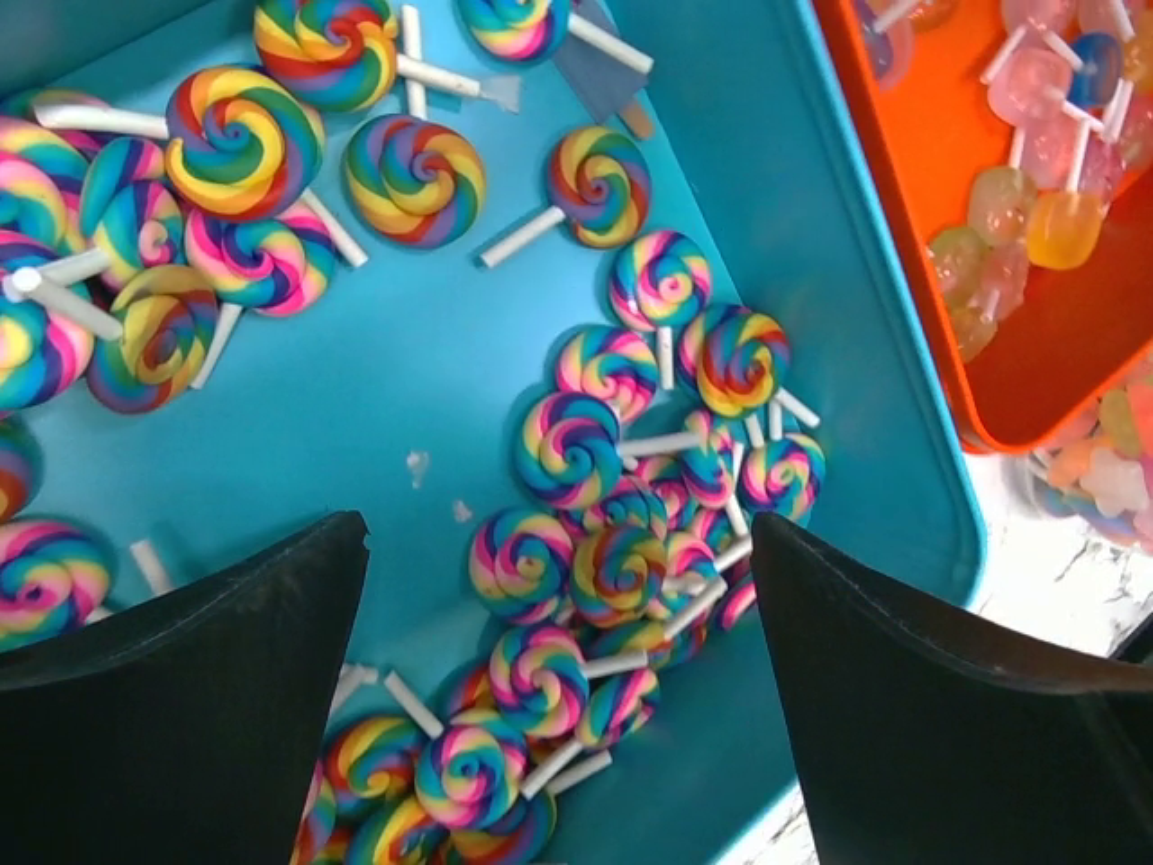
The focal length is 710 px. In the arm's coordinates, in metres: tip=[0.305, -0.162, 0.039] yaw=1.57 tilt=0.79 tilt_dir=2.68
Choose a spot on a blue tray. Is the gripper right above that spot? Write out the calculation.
Blue tray: at (409, 361)
Where the gripper would land: (522, 508)
Error right in the image ~ -0.023 m
Error up in the image ~ 0.035 m
Image right, in the arm's axes = (cos(yaw), sin(yaw)) = (cos(1.57), sin(1.57)) = (0.001, 1.000)
Image up, in the arm's axes = (-sin(yaw), cos(yaw)) = (-1.000, 0.001)
Move = error right * image right + error up * image up = -0.023 * (0.001, 1.000) + 0.035 * (-1.000, 0.001) = (-0.035, -0.023) m
Goal = tip + move = (0.305, -0.162) + (-0.035, -0.023) = (0.270, -0.185) m
Length of the move = sqrt((-0.035)**2 + (-0.023)**2) = 0.042 m
Lined up (within 0.02 m)? 0.042 >= 0.02, so no
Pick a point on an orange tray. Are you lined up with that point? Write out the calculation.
Orange tray: at (930, 134)
Where the gripper would land: (522, 508)
Error right in the image ~ 0.125 m
Error up in the image ~ 0.094 m
Image right, in the arm's axes = (cos(yaw), sin(yaw)) = (cos(1.57), sin(1.57)) = (0.001, 1.000)
Image up, in the arm's axes = (-sin(yaw), cos(yaw)) = (-1.000, 0.001)
Move = error right * image right + error up * image up = 0.125 * (0.001, 1.000) + 0.094 * (-1.000, 0.001) = (-0.094, 0.125) m
Goal = tip + move = (0.305, -0.162) + (-0.094, 0.125) = (0.211, -0.037) m
Length of the move = sqrt((-0.094)**2 + 0.125**2) = 0.156 m
Lined up (within 0.02 m)? 0.156 >= 0.02, so no
